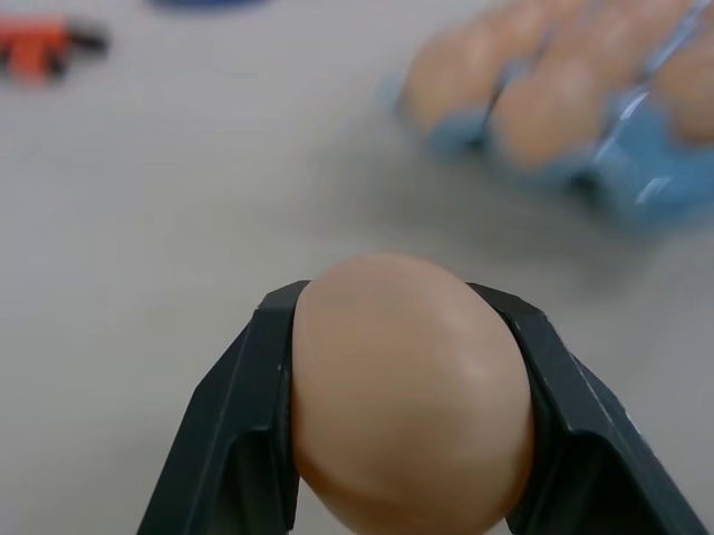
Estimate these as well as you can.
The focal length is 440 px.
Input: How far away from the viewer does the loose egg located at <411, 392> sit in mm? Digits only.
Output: 58
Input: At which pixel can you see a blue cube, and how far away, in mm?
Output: No blue cube in view
